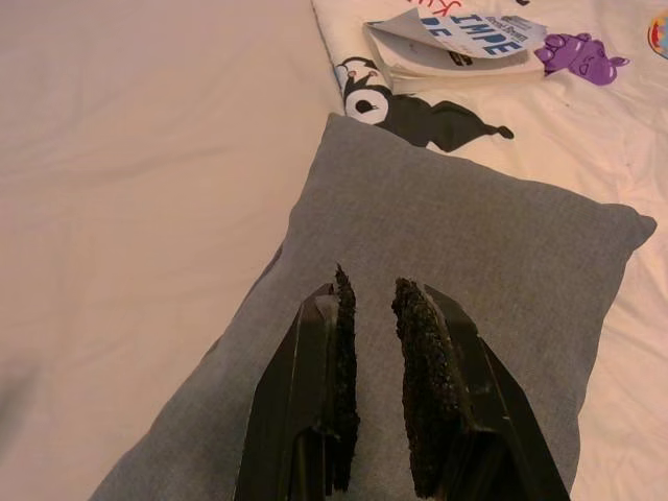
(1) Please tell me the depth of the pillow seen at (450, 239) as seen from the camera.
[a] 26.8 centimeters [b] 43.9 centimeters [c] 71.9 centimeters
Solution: a
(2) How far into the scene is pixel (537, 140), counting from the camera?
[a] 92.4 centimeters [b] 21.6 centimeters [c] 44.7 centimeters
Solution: c
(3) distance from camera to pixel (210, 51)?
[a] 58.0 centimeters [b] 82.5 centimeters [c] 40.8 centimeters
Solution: a
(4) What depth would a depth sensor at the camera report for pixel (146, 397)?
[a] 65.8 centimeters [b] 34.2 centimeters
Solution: b
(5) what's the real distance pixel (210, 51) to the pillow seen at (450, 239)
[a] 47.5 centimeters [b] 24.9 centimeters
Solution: a
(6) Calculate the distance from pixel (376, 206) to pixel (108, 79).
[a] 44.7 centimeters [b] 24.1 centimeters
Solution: a
